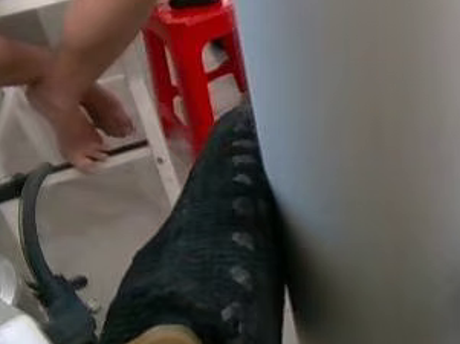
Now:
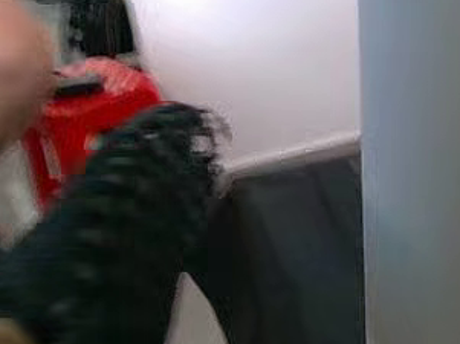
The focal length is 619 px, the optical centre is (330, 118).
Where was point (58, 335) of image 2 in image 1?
on the gripper
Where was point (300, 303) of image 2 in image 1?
hidden
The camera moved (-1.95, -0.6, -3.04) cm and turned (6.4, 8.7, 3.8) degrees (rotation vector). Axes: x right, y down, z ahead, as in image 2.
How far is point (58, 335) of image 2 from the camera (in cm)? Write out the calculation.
In image 1: it moves with the camera, so can't triangulate
Depth by eye: about 6.9 cm
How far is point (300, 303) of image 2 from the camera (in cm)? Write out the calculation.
In image 1: hidden, so can't triangulate
Depth by eye: about 40.1 cm
